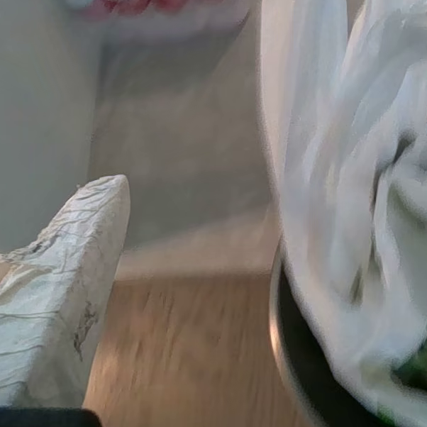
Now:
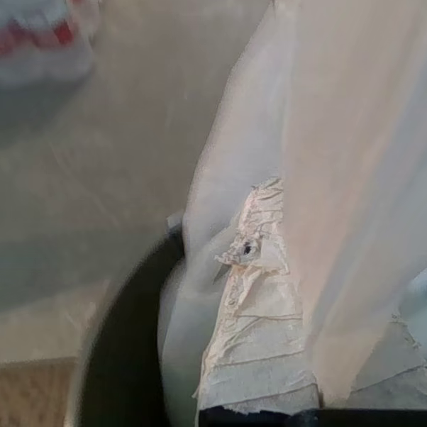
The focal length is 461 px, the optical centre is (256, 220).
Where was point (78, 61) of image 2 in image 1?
[234, 9]
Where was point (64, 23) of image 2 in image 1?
out of view
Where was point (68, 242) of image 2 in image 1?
[234, 174]
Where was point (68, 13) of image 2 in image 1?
out of view
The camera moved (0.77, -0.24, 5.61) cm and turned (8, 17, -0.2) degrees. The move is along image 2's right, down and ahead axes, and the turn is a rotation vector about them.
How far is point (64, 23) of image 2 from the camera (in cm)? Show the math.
Match in image 1: out of view, so can't triangulate
Depth by eye: about 55.1 cm
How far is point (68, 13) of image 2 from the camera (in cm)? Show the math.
Match in image 1: out of view, so can't triangulate
Depth by eye: about 54.8 cm
